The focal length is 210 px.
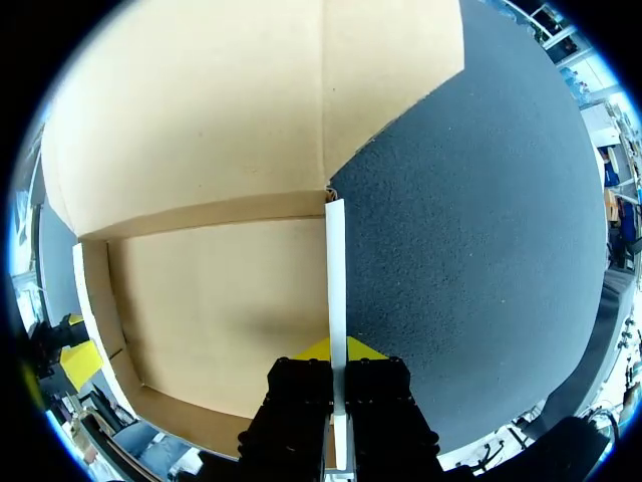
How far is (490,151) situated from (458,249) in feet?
0.24

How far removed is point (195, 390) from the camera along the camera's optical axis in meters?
0.10

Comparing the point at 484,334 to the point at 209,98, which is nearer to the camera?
the point at 209,98

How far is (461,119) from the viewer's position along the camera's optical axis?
0.309 ft

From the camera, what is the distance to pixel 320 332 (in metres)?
0.10

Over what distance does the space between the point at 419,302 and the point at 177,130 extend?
0.592ft

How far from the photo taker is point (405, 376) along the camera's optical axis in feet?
0.22

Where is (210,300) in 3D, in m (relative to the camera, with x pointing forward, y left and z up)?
(0.096, 0.067, -0.023)

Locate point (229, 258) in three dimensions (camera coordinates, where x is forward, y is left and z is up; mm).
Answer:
(94, 52, -1)

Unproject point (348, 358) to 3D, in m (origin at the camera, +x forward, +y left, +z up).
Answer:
(0.076, -0.005, -0.040)

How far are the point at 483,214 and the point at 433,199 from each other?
35 millimetres

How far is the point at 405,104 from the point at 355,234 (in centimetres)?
8.2

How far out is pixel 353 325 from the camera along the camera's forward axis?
0.345 ft

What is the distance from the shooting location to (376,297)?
0.340ft

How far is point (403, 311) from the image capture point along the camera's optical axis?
10.5 cm

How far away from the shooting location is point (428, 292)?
0.10 meters

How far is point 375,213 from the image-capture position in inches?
3.90

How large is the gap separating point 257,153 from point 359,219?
0.06m

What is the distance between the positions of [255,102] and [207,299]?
0.11 m
